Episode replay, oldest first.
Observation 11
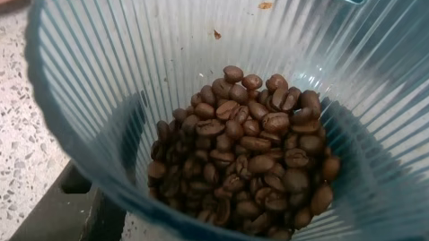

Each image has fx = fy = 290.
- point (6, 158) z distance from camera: 0.15 m.
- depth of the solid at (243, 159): 0.11 m.
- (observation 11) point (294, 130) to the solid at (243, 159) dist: 0.02 m.
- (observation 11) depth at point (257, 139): 0.11 m.
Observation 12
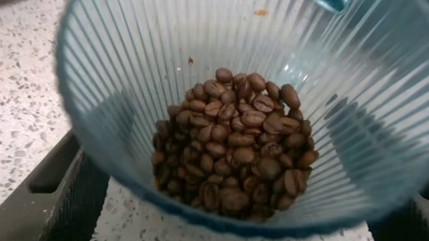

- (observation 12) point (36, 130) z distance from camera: 0.16 m.
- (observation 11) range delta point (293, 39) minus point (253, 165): 0.04 m.
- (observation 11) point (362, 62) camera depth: 0.13 m.
